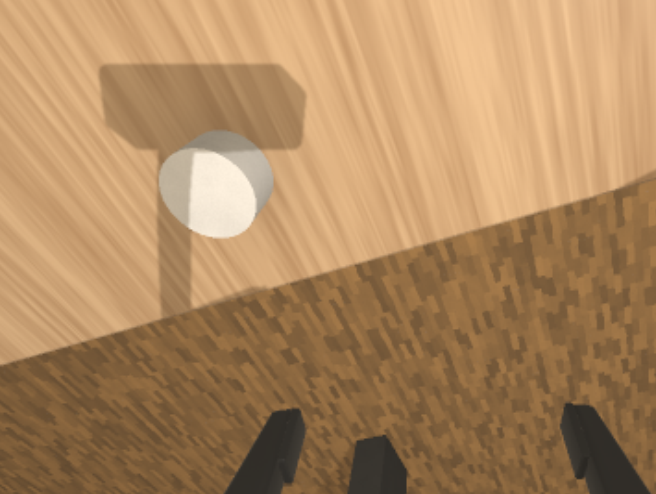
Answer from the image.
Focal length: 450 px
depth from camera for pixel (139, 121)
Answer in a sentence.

Pixel (139, 121) sits 9.0 in from the camera.

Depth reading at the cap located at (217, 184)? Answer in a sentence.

From where the picture was taken, the cap located at (217, 184) is about 8.1 in away.

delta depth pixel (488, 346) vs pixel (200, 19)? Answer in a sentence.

The additional distance from the camera to pixel (488, 346), beyond pixel (200, 19), is 46.3 in.

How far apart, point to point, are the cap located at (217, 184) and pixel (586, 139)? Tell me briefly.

Straight-line distance, the cap located at (217, 184) to pixel (586, 139): 6.3 in.

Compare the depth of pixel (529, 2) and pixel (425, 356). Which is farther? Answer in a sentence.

Seen from the camera, of pixel (529, 2) and pixel (425, 356) the further one is pixel (425, 356).

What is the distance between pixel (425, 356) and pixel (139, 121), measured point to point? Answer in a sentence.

Between pixel (425, 356) and pixel (139, 121), the distance is 53.3 in.

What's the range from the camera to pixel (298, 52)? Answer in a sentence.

From the lens, pixel (298, 52) is about 7.8 in away.

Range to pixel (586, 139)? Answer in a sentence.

The distance between the camera and pixel (586, 139) comes out to 7.3 in.

